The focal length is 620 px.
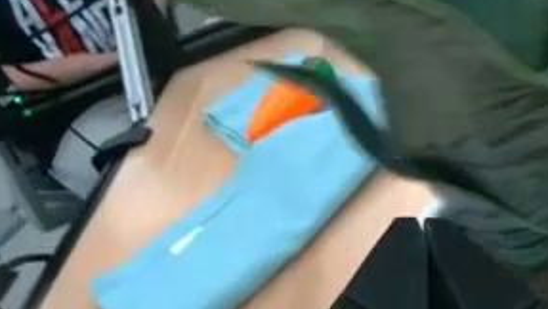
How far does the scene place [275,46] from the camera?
2.268ft

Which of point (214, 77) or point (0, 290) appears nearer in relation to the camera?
point (0, 290)

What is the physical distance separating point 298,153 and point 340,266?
0.114 metres

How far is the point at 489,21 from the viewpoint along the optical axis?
134 mm

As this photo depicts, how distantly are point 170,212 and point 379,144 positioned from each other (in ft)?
1.164

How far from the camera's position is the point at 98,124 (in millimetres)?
836

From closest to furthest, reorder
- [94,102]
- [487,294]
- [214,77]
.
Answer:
1. [487,294]
2. [214,77]
3. [94,102]

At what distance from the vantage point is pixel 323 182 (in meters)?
0.394

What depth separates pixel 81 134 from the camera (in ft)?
2.916

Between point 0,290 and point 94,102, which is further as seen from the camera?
point 94,102

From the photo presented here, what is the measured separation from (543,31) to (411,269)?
86mm

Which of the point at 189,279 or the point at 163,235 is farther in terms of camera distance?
the point at 163,235

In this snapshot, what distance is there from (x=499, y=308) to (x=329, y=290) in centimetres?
26.2

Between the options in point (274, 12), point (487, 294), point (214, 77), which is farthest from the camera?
point (214, 77)

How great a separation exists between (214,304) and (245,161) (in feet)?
0.482

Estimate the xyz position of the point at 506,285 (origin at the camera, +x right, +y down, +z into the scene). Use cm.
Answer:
(3.0, 1.7, 7.6)

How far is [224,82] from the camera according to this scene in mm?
670

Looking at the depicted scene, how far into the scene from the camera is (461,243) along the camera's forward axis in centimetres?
9.2

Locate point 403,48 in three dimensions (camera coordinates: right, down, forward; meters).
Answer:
(0.022, -0.018, 0.101)

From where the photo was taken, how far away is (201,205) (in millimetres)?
458

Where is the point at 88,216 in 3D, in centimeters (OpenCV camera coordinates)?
(-14.8, 5.0, 53.9)

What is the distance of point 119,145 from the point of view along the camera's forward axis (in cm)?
62.8

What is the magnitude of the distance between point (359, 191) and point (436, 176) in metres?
0.247
